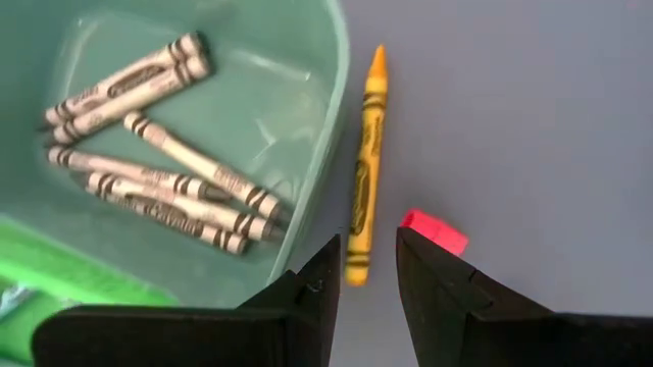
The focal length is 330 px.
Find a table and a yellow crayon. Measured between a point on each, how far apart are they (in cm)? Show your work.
Table: at (531, 122), depth: about 12.2 cm
Yellow crayon: at (364, 177), depth: about 12.6 cm
Offset in the image plane: about 6.5 cm
Depth offset = 12.6 - 12.2 = 0.4 cm
Distance = sqrt(offset in the image plane^2 + depth offset^2) = sqrt(6.5^2 + 0.4^2) = 6.5 cm
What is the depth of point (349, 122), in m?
0.133
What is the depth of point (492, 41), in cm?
12.4
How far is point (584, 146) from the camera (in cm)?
11.9
